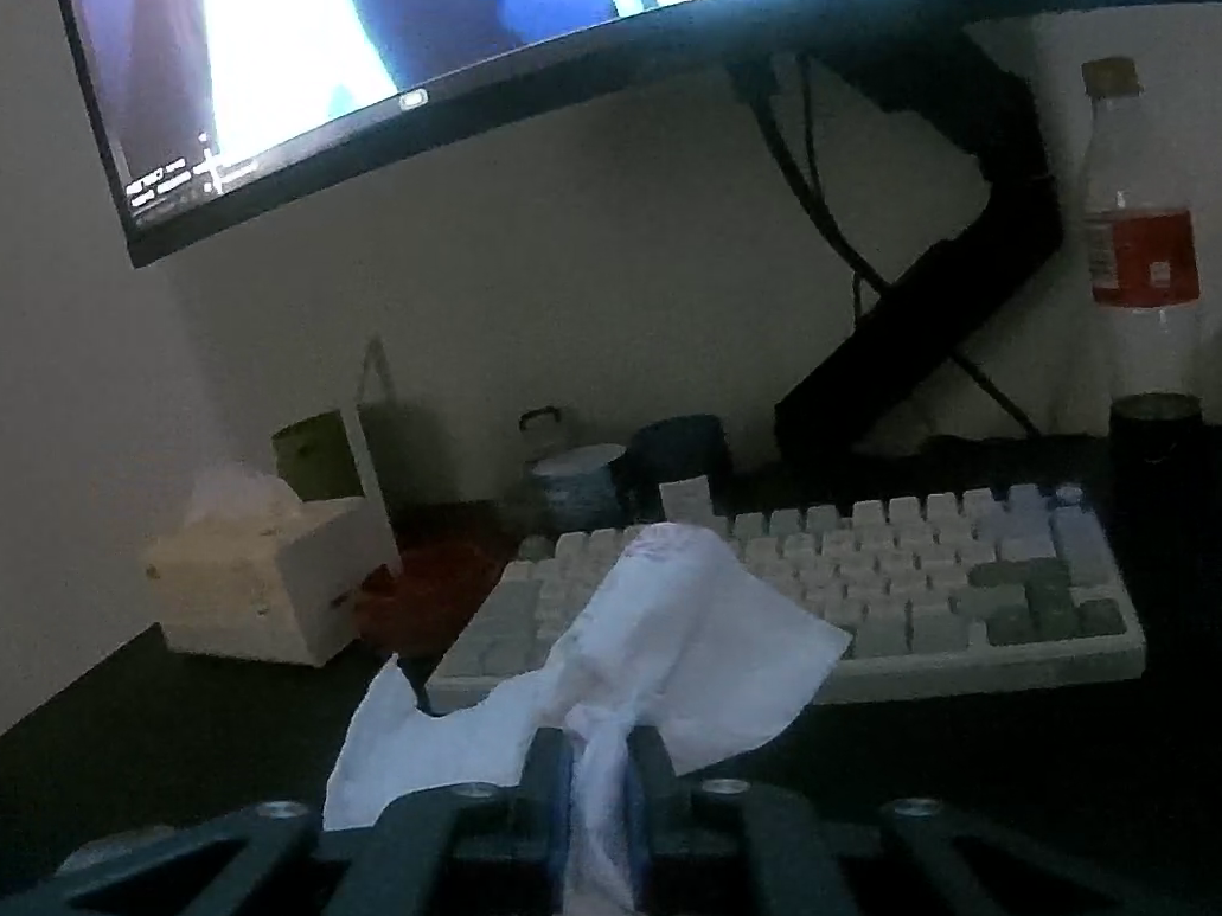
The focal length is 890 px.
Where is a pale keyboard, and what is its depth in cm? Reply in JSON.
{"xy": [957, 593], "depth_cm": 34.2}
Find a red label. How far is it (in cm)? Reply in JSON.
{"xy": [1140, 256], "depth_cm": 35.2}
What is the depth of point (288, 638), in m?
0.479
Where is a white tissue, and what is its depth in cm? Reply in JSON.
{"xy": [686, 647], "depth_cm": 15.3}
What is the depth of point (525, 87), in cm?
32.6
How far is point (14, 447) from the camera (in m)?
0.819
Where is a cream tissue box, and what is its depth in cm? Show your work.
Location: (258, 588)
Endpoints: (264, 518), (288, 661)
Size in the image = √((288 - 264)² + (661 - 518)²) = 145 px
True size ≈ 8.2 cm
Distance = focal length · true size / size in the image = 890 · 8.2 / 145 = 50.3 cm
